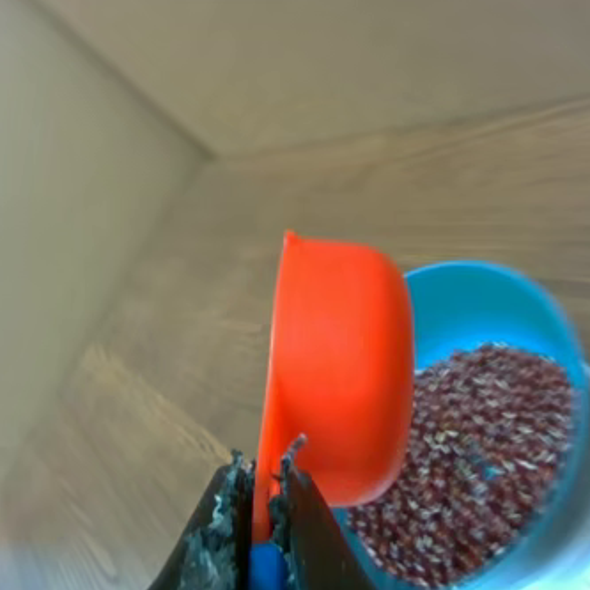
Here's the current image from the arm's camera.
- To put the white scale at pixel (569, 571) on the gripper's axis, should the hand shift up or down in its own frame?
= down
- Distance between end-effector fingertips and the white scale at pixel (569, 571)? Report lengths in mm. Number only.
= 223
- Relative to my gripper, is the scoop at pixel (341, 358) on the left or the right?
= right
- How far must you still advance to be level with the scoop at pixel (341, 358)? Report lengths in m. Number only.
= 0.025
